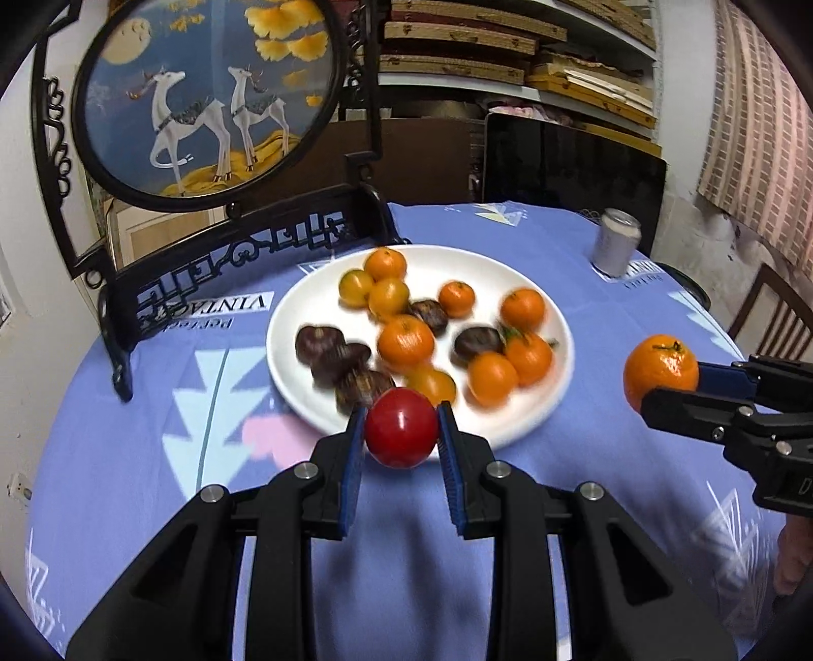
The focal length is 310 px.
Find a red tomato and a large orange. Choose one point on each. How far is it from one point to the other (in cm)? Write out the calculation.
Red tomato: pixel (402, 421), depth: about 10.5 cm
Large orange: pixel (405, 345), depth: about 22.7 cm
Difference in the image plane: about 2.1 cm
Depth difference = 22.7 - 10.5 = 12.2 cm
Straight-line distance = sqrt(difference in the image plane^2 + depth difference^2) = sqrt(2.1^2 + 12.2^2) = 12.4 cm
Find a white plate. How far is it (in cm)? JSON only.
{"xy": [311, 301], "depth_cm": 29.6}
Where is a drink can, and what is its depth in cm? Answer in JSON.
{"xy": [619, 230], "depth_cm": 34.1}
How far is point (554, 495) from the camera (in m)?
0.069
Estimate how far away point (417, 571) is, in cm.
13.9
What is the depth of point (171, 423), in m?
0.201
